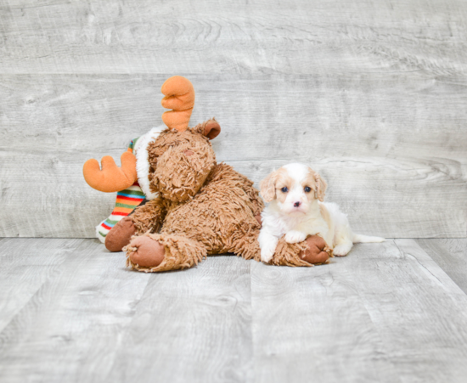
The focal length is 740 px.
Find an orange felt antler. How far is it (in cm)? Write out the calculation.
Location: (177, 102)
Endpoints: (177, 76), (177, 130)
Apparent size = 130 − 76 = 54 px
True size ≈ 10.5 cm
Distance = focal length × true size ÷ apparent size = 740 × 10.5 ÷ 54 = 143.9 cm
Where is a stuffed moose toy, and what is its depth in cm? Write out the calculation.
Location: (183, 198)
Endpoints: (104, 157), (323, 262)
Apparent size = √((323 − 104)² + (262 − 157)²) = 243 px
True size ≈ 46.7 cm
Distance = focal length × true size ÷ apparent size = 740 × 46.7 ÷ 243 = 142.2 cm
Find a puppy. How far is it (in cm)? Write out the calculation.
Location: (302, 212)
Endpoints: (260, 187), (382, 241)
Apparent size = √((382 − 260)² + (241 − 187)²) = 133 px
True size ≈ 24.6 cm
Distance = focal length × true size ÷ apparent size = 740 × 24.6 ÷ 133 = 136.9 cm
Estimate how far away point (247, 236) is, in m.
1.440
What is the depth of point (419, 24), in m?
1.529
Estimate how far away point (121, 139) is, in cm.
156.1
